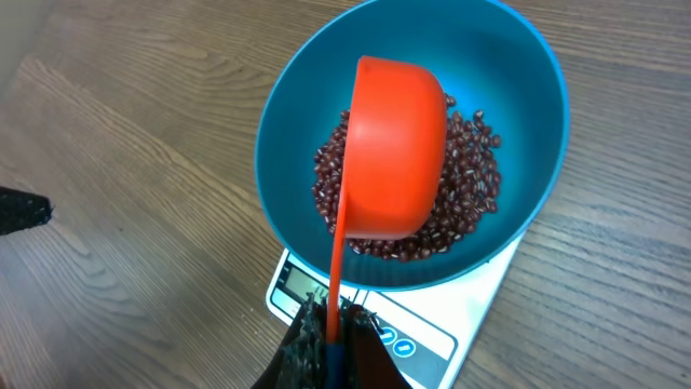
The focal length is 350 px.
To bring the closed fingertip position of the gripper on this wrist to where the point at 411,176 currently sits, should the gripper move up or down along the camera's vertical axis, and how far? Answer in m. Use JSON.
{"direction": "up", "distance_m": 0.040}

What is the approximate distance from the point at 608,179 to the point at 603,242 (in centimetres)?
4.1

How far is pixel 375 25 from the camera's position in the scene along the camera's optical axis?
0.220m

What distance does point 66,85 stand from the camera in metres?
0.557

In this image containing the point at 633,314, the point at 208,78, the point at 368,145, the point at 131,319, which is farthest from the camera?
the point at 208,78

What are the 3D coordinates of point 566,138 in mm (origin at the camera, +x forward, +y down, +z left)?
(144, -22, -93)

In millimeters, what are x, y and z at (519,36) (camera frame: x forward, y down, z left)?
(170, -77, -87)

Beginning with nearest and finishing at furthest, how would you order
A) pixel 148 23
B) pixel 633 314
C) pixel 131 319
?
pixel 633 314 → pixel 131 319 → pixel 148 23

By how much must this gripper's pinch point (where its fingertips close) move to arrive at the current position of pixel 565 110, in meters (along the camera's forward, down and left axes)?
(0.052, -0.070, -0.094)

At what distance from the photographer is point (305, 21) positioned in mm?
372

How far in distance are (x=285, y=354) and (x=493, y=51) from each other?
0.640ft

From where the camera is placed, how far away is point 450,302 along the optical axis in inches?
8.81

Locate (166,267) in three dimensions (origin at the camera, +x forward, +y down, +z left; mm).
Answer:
(366, 78, 185)

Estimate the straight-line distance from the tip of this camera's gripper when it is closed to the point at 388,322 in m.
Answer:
0.158

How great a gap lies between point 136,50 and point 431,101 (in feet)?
1.734

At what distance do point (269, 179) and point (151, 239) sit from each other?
24.4 cm

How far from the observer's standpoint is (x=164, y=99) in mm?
439

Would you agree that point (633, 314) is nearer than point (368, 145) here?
No

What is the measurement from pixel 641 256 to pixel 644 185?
44 millimetres

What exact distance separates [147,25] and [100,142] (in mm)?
181

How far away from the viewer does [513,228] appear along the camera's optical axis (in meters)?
0.160

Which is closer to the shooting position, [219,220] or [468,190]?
[468,190]

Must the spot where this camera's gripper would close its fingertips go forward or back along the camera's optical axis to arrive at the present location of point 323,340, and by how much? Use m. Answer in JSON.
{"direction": "back", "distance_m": 0.023}

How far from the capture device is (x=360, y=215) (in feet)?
0.368

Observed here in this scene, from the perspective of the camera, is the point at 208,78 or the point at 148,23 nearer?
the point at 208,78

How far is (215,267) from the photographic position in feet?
1.113

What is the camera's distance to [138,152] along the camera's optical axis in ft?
1.426
